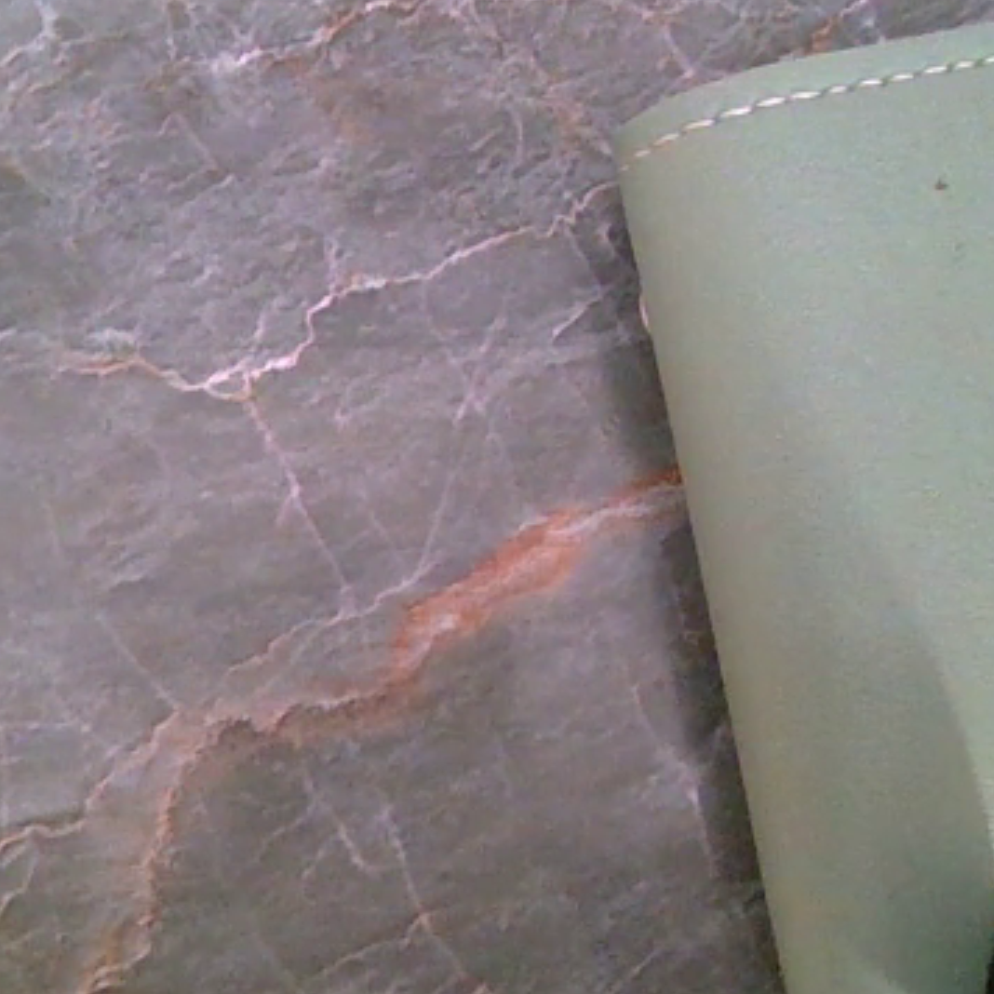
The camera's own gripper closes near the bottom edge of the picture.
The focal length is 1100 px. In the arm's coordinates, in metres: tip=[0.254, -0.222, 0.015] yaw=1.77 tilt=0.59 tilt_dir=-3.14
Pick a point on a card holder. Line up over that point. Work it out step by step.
Card holder: at (956, 487)
Spot straight below the gripper: (443, 933)
Gap right in the picture ≈ 0.041 m
Gap up in the picture ≈ 0.039 m
Picture right, in the arm's axes = (cos(yaw), sin(yaw)) = (cos(1.77), sin(1.77)) = (-0.198, 0.980)
Picture up, in the arm's axes = (-sin(yaw), cos(yaw)) = (-0.980, -0.198)
Move = gap right × picture right + gap up × picture up = 0.041 × (-0.198, 0.980) + 0.039 × (-0.980, -0.198) = (-0.046, 0.032) m
Target = tip + move = (0.254, -0.222) + (-0.046, 0.032) = (0.208, -0.190) m
Distance to move = √((-0.046)² + 0.032²) = 0.056 m
Lined up to begin with (within 0.02 m)? 0.056 ≥ 0.02, so no
